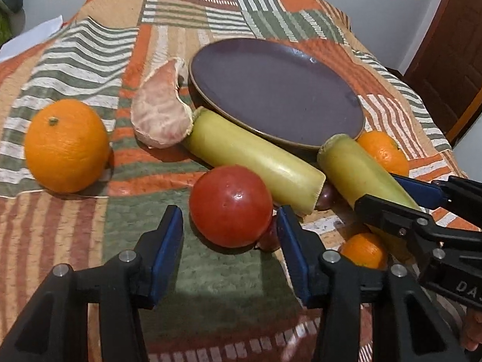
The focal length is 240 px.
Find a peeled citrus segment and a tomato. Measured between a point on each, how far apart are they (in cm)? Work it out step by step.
Peeled citrus segment: pixel (163, 111), depth ≈ 16.5 cm
Tomato: pixel (230, 205), depth ≈ 11.5 cm
Offset in the image plane ≈ 7.4 cm
Depth offset = 16.5 - 11.5 = 5.0 cm
Straight-line distance = √(offset in the image plane² + depth offset²) = √(7.4² + 5.0²) = 8.9 cm
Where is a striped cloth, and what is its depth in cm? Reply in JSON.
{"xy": [49, 242], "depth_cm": 10.6}
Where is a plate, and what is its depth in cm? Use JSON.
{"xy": [276, 91], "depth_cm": 24.4}
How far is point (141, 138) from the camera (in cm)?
16.3
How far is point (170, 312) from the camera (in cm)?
10.1
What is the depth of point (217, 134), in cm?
16.3
